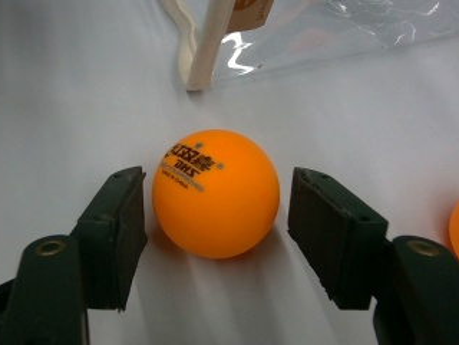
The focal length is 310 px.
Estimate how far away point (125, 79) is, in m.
0.14
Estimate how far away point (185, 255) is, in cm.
11.1
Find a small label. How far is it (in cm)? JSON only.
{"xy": [244, 23], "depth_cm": 10.8}
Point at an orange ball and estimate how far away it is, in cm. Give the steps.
Position in the image: (215, 181)
Endpoints: (215, 130), (215, 258)
Size in pixels = 258 - 130 = 128 px
Physical size ~ 3.7 cm
Depth = focal length * physical size / size in pixels = 310 * 3.7 / 128 = 9.0 cm
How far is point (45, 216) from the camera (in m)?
0.11
